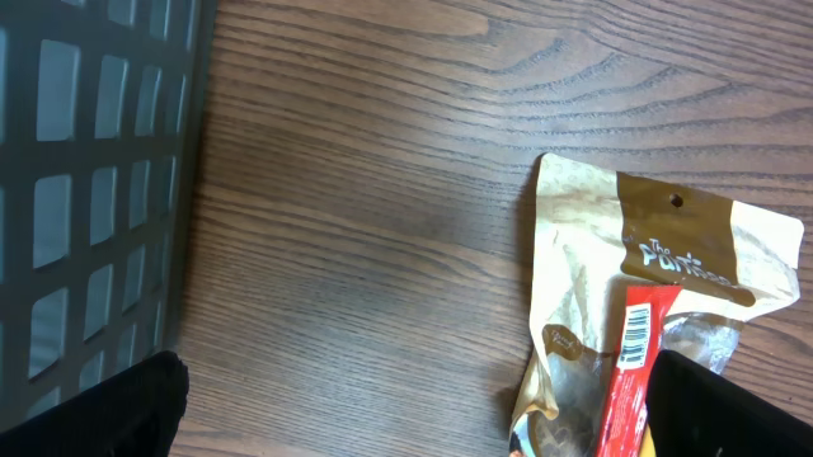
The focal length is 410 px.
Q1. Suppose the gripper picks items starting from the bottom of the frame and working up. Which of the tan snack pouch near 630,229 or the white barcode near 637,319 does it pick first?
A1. the white barcode

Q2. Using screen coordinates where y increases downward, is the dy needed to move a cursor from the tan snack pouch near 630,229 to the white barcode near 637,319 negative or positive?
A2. positive

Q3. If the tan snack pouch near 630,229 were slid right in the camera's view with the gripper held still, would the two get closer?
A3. no

